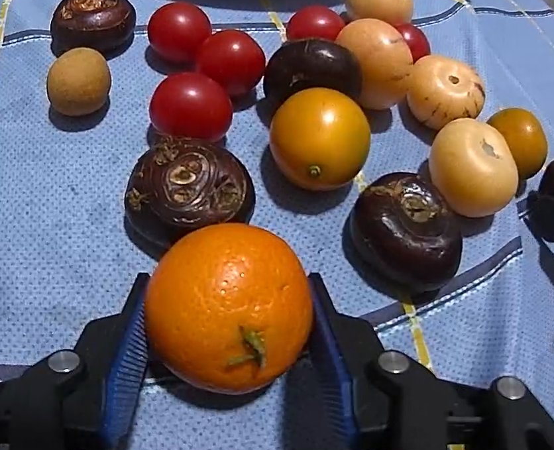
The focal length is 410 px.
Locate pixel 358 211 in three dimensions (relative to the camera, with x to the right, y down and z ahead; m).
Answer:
(0.029, -0.004, 0.144)

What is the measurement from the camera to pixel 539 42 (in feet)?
0.971

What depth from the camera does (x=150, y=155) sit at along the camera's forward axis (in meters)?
0.132

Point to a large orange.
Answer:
(229, 307)

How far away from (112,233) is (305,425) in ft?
0.303

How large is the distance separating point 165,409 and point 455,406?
0.082 metres

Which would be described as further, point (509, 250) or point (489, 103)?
point (489, 103)

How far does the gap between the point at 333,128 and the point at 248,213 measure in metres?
0.041

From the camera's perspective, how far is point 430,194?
0.487ft

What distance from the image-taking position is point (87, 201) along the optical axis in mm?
138

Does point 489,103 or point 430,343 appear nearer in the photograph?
point 430,343

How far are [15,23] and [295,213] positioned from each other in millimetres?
185

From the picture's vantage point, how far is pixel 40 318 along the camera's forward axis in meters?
0.114

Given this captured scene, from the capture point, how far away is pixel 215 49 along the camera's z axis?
0.154m

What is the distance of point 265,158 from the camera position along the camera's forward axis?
6.47 inches

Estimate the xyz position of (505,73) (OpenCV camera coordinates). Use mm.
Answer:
(170, -103, 249)

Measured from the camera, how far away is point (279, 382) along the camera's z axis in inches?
4.88
